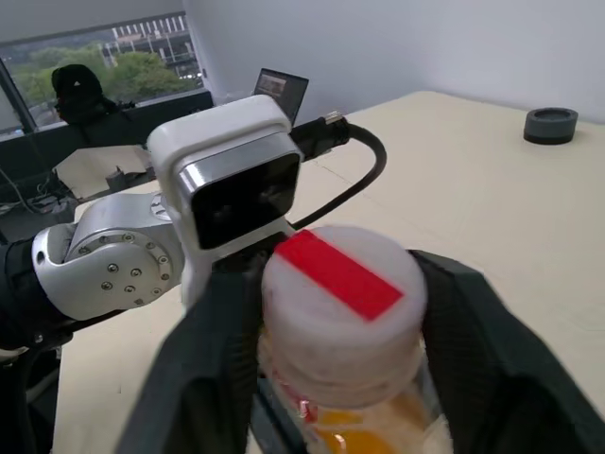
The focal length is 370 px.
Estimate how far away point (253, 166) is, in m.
0.12
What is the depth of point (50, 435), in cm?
28.7
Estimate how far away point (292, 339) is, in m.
0.08
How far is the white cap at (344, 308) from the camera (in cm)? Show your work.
Actual span ≈ 4.4 cm
Endpoints: (344, 226), (344, 407)
Span in pixels = 407 − 226 = 181 px
Depth = focal length × actual span ÷ span in pixels = 370 × 4.4 ÷ 181 = 9.0 cm
